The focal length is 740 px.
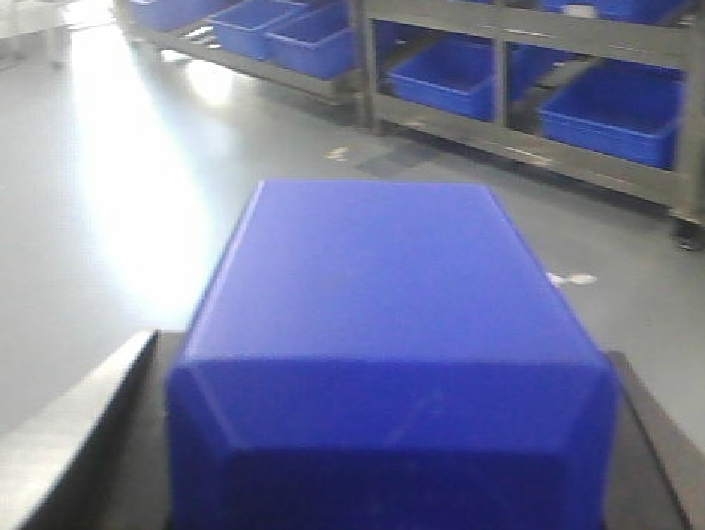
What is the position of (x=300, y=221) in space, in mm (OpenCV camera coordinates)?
(-7, -6, 107)

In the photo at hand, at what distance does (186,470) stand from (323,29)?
10.838 feet

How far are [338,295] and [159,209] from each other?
256.8cm

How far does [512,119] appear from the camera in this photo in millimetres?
2452

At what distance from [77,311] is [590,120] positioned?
61.12 inches

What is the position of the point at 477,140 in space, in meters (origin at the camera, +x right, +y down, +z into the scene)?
(0.431, -0.429, 2.533)

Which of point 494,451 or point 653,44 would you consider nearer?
point 494,451

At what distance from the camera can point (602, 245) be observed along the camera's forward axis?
82.85 inches

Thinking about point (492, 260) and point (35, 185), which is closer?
point (492, 260)

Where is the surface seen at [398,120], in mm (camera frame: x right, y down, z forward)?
(176, -553, 2822)

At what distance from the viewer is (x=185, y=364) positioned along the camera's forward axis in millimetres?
73

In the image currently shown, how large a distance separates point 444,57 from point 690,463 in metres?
2.92

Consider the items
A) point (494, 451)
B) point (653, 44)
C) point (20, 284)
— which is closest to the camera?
point (494, 451)

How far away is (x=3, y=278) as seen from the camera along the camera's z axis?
2.24 meters

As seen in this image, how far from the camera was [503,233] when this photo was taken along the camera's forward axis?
10.4cm

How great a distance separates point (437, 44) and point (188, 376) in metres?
2.92

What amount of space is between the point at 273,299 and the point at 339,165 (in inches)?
106.05

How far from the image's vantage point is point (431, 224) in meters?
0.11

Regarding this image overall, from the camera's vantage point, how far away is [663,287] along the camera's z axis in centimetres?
190.1

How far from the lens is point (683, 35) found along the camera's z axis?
185.9cm

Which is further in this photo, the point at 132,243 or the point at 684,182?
the point at 132,243

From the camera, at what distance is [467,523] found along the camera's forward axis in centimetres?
7.0

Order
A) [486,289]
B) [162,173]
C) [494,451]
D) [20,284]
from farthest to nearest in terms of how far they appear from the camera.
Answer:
[162,173] → [20,284] → [486,289] → [494,451]
